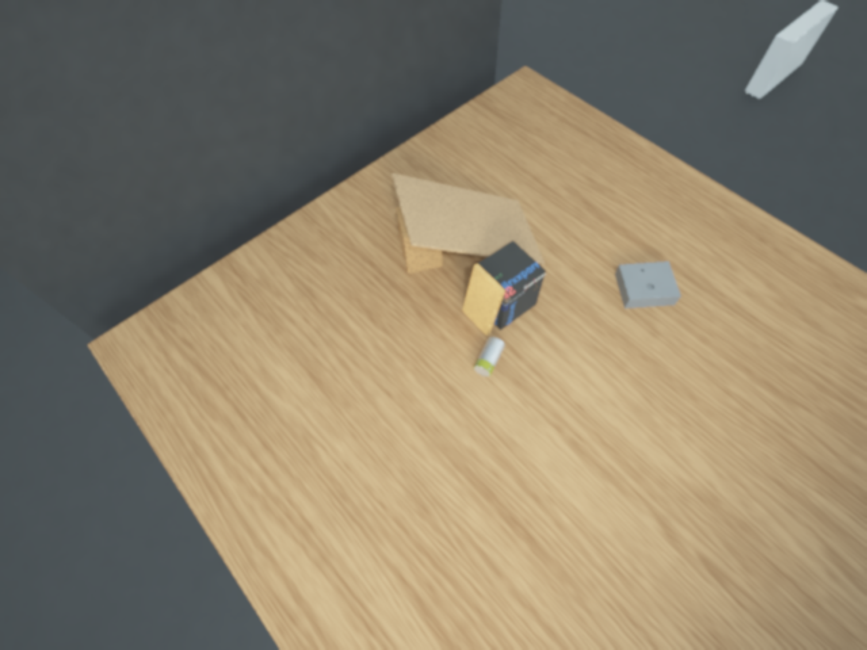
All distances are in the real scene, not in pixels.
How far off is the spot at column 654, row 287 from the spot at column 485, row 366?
11.1 inches
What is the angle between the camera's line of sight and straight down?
29°
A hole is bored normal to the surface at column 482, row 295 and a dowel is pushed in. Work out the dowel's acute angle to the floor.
10°
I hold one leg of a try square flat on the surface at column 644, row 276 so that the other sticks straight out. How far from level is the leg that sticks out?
89°
